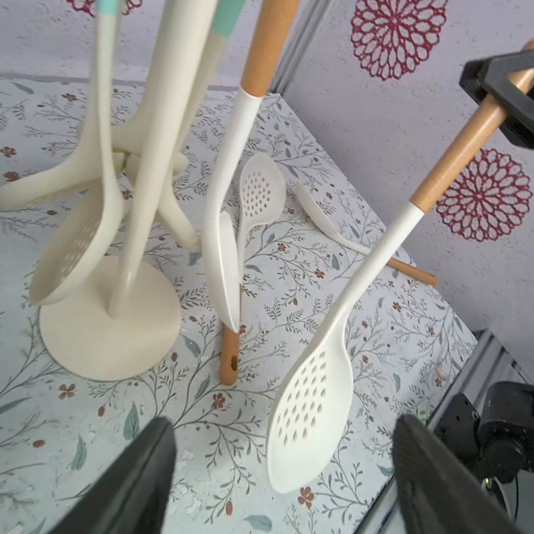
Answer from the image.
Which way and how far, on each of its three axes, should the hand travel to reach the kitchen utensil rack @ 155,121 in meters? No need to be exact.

left 0.08 metres / up 0.05 metres / forward 0.15 metres

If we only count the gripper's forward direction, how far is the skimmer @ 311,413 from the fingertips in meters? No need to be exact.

roughly 0.13 metres

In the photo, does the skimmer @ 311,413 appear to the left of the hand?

nope

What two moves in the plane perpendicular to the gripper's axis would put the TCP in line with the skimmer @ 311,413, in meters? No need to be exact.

right 0.02 metres / down 0.16 metres

